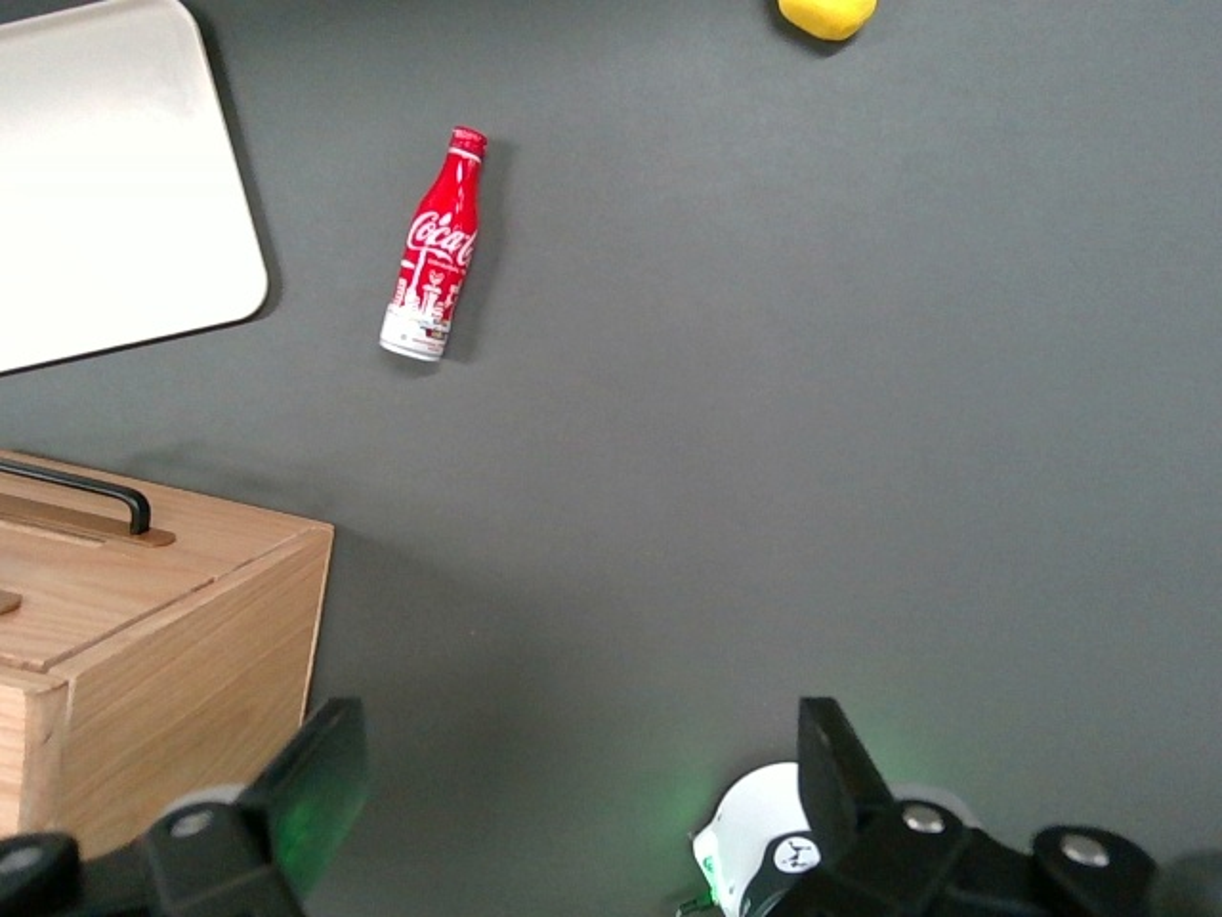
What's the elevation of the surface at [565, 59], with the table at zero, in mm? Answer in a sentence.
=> It's 0mm up.
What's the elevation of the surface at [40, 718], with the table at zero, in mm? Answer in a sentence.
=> It's 332mm up.
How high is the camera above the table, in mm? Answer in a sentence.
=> It's 654mm up.
